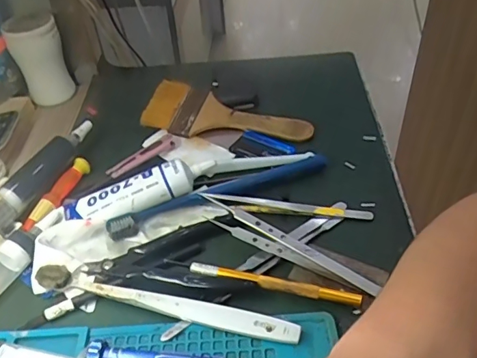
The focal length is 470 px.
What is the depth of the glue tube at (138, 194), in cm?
37.3
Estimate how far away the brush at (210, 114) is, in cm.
45.0
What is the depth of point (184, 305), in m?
0.299
